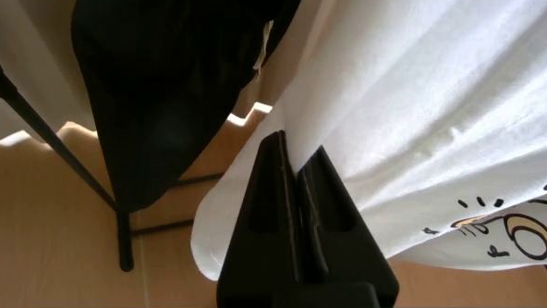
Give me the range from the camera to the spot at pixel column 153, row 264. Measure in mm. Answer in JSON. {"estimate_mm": 1052}
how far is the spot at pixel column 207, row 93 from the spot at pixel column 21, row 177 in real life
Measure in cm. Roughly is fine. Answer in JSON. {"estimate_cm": 112}
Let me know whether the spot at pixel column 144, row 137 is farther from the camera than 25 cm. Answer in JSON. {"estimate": true}
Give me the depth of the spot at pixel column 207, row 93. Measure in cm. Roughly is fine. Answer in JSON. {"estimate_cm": 41}
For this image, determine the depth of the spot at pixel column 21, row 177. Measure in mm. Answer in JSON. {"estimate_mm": 1104}
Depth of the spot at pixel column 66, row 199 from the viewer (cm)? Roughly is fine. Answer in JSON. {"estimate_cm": 110}
